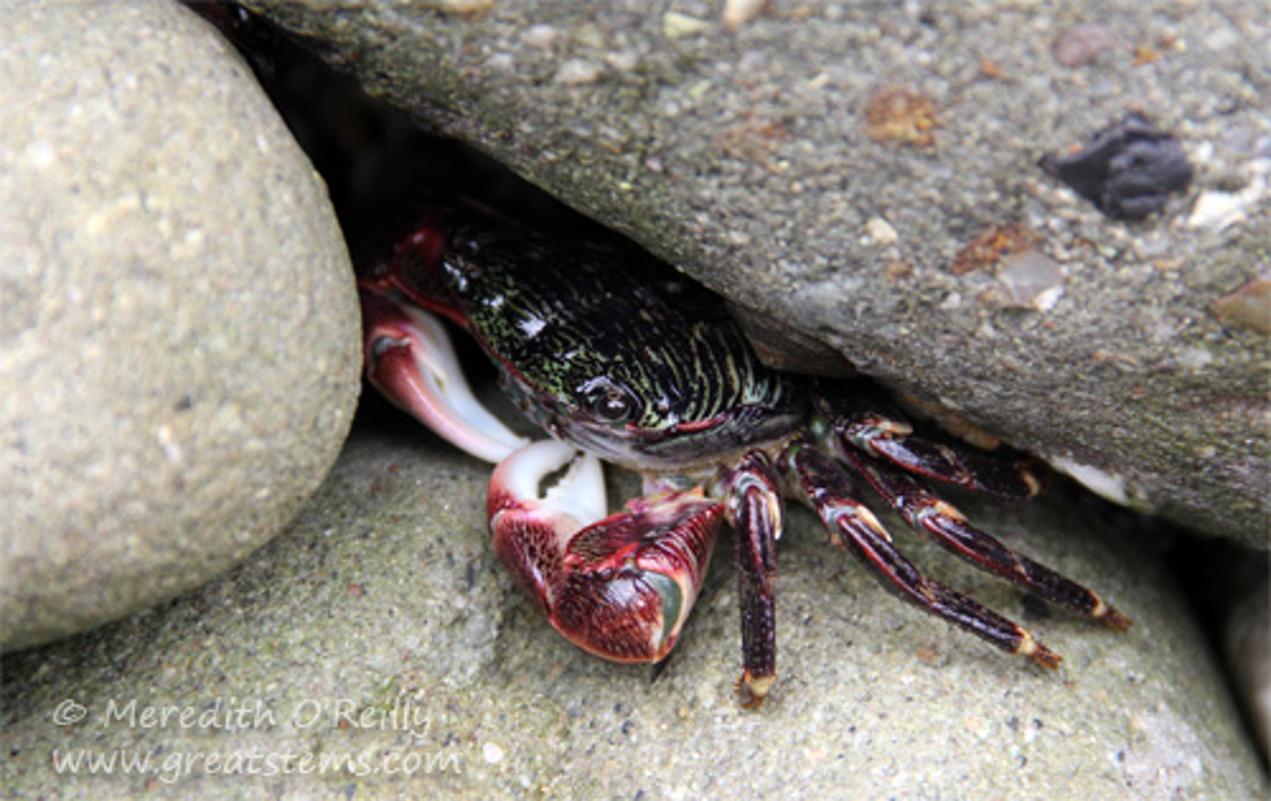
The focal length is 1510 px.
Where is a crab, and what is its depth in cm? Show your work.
Position in the image: (672, 433)
Opposite edges: (359, 288), (1129, 624)
Apparent size = √((1129 − 359)² + (624 − 288)²) = 840 px
Physical size ≈ 9.9 cm
Depth = focal length × physical size / apparent size = 1510 × 9.9 / 840 = 17.8 cm
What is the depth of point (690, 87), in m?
0.14
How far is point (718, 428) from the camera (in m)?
0.18
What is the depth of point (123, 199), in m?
0.13
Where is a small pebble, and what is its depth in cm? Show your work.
Position in the image: (1124, 169)
Opposite edges: (1043, 169), (1190, 166)
Apparent size = √((1190 − 1043)² + (169 − 166)²) = 147 px
Physical size ≈ 1.3 cm
Depth = focal length × physical size / apparent size = 1510 × 1.3 / 147 = 13.4 cm
